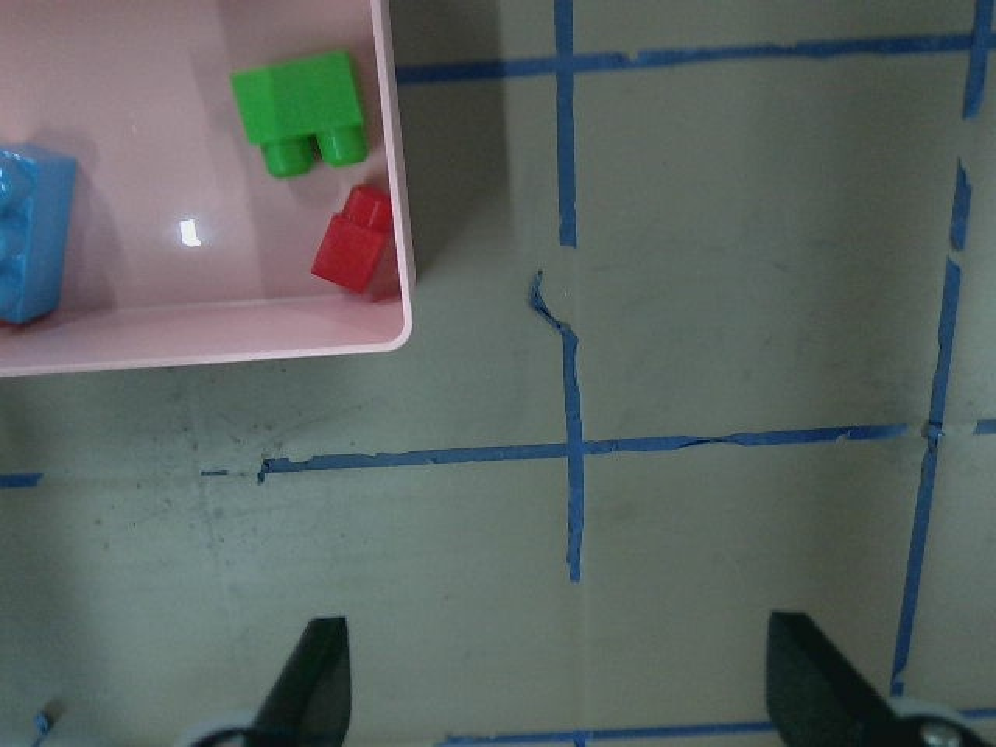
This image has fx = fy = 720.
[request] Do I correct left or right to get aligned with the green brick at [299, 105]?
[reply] Pretty sure it's left.
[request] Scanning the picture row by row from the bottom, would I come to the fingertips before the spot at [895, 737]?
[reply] No.
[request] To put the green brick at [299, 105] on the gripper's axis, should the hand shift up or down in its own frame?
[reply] Move the gripper up.
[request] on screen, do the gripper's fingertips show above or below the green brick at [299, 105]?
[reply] In the shot, the gripper's fingertips are below the green brick at [299, 105].
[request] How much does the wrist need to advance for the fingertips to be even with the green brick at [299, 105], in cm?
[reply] The green brick at [299, 105]: 24.2 cm.
